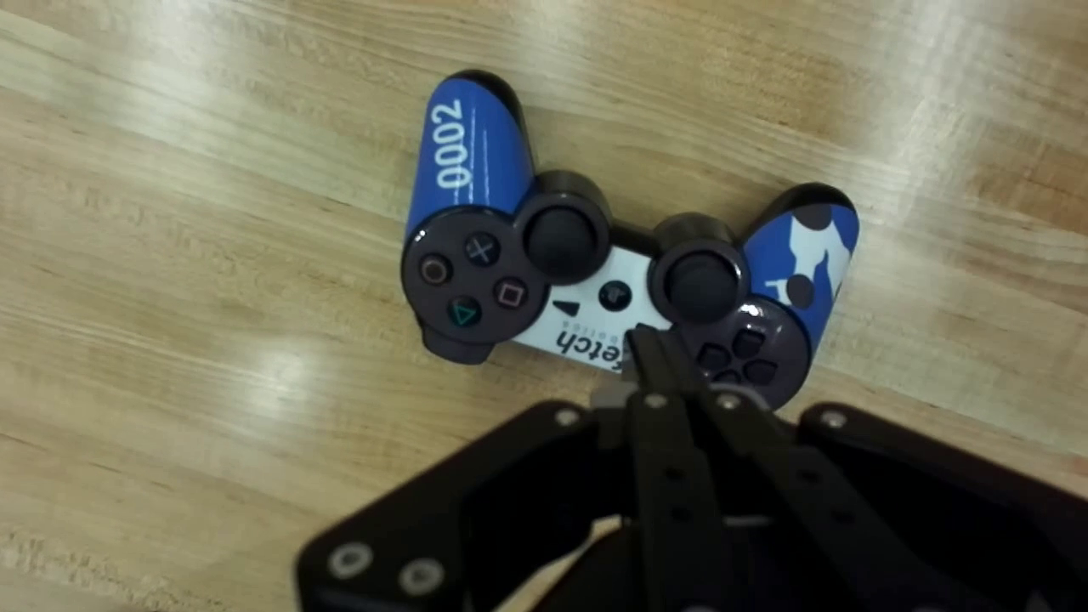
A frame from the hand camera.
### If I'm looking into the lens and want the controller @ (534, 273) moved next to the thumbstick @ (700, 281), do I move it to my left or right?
Left

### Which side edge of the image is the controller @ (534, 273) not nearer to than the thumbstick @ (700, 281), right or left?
Right

